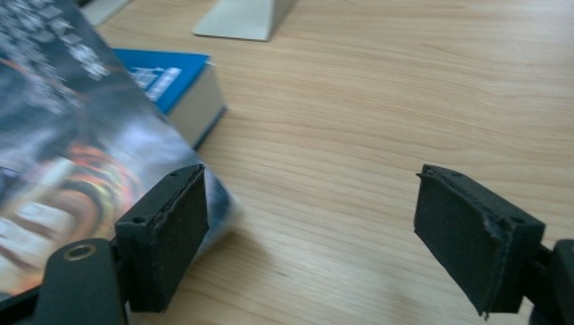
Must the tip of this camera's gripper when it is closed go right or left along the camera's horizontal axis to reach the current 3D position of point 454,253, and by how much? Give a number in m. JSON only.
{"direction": "right", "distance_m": 0.035}

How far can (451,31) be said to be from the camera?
22.4cm

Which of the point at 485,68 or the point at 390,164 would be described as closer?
the point at 390,164

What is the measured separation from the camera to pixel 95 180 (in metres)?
0.12

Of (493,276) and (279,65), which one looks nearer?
(493,276)

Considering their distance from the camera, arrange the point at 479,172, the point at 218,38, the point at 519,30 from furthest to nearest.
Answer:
the point at 218,38, the point at 519,30, the point at 479,172

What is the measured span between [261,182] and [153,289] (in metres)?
0.11

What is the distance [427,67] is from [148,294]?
8.44 inches

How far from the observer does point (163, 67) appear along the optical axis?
0.18 m

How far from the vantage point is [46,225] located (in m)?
0.11

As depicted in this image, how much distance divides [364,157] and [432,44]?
118 millimetres

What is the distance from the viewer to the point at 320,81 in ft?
0.70

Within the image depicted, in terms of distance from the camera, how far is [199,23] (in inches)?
11.39

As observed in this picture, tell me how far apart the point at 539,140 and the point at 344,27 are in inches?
6.38

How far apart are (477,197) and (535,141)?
131 millimetres

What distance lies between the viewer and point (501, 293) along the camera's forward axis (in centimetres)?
6.2

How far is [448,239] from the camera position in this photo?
0.254ft

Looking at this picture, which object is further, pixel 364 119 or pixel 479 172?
pixel 364 119

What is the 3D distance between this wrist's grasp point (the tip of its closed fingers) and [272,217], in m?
0.05

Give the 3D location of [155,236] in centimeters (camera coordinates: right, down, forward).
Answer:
(-2.7, 1.5, 6.0)

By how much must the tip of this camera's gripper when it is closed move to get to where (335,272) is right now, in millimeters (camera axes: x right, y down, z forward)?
(14, 45, 24)

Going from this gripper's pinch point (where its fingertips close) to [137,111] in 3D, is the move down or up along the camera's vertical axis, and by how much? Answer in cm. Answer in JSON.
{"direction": "up", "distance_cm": 3.0}

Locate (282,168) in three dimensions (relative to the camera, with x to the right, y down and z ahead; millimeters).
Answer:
(-2, 4, 174)

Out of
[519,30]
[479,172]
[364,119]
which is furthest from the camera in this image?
[519,30]

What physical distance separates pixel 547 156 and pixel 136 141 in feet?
0.67

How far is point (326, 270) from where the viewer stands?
13.7cm

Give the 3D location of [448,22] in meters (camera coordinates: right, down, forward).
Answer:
(0.129, -0.111, 0.231)
